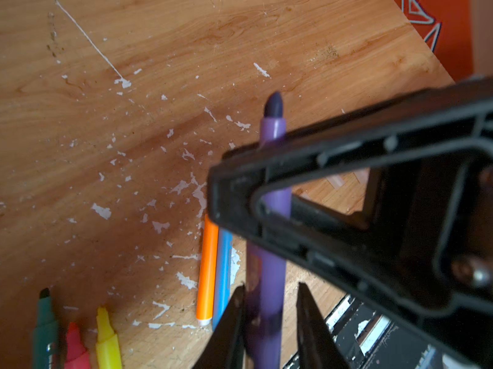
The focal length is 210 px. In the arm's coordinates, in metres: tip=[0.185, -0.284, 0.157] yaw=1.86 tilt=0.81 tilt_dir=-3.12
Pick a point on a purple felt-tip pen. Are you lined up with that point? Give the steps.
Purple felt-tip pen: pixel (268, 320)
Going straight down, the gripper lands at: (266, 297)
Error right in the picture ≈ -0.004 m
Error up in the picture ≈ -0.003 m
Picture right, in the arm's axes = (cos(yaw), sin(yaw)) = (cos(1.86), sin(1.86)) = (-0.285, 0.958)
Picture up, in the arm's axes = (-sin(yaw), cos(yaw)) = (-0.958, -0.285)
Move = error right × picture right + error up × picture up = -0.004 × (-0.285, 0.958) + (-0.003) × (-0.958, -0.285) = (0.004, -0.003) m
New position = tip + move = (0.185, -0.284) + (0.004, -0.003) = (0.189, -0.287) m
Distance to move = √(0.004² + (-0.003)²) = 0.005 m
Lined up (within 0.02 m)? 0.005 < 0.02, so yes
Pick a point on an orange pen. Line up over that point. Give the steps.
Orange pen: pixel (204, 313)
Going straight down, the gripper lands at: (266, 297)
Error right in the picture ≈ -0.023 m
Error up in the picture ≈ -0.035 m
Picture right, in the arm's axes = (cos(yaw), sin(yaw)) = (cos(1.86), sin(1.86)) = (-0.285, 0.958)
Picture up, in the arm's axes = (-sin(yaw), cos(yaw)) = (-0.958, -0.285)
Move = error right × picture right + error up × picture up = -0.023 × (-0.285, 0.958) + (-0.035) × (-0.958, -0.285) = (0.040, -0.012) m
New position = tip + move = (0.185, -0.284) + (0.040, -0.012) = (0.225, -0.296) m
Distance to move = √(0.040² + (-0.012)²) = 0.042 m
Already lined up (within 0.02 m)? 0.042 ≥ 0.02, so no
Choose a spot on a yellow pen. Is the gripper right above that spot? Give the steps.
Yellow pen: pixel (107, 343)
Going straight down, the gripper lands at: (266, 297)
Error right in the picture ≈ -0.101 m
Error up in the picture ≈ -0.051 m
Picture right, in the arm's axes = (cos(yaw), sin(yaw)) = (cos(1.86), sin(1.86)) = (-0.285, 0.958)
Picture up, in the arm's axes = (-sin(yaw), cos(yaw)) = (-0.958, -0.285)
Move = error right × picture right + error up × picture up = -0.101 × (-0.285, 0.958) + (-0.051) × (-0.958, -0.285) = (0.078, -0.082) m
New position = tip + move = (0.185, -0.284) + (0.078, -0.082) = (0.263, -0.366) m
Distance to move = √(0.078² + (-0.082)²) = 0.113 m
Lined up (within 0.02 m)? 0.113 ≥ 0.02, so no
